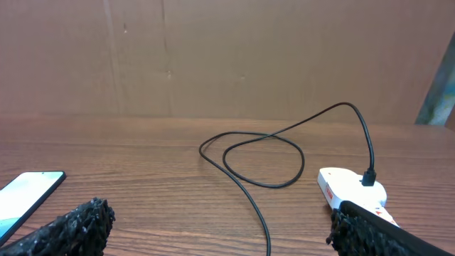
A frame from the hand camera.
<question>If I wanted my jaws lined up with the phone, how far would I slide sideways? A rough figure will do.</question>
<answer>Left by 0.31m</answer>
<question>Still short of the phone after the jaws advance 0.5m straight ahead? Yes or no?</question>
<answer>No</answer>
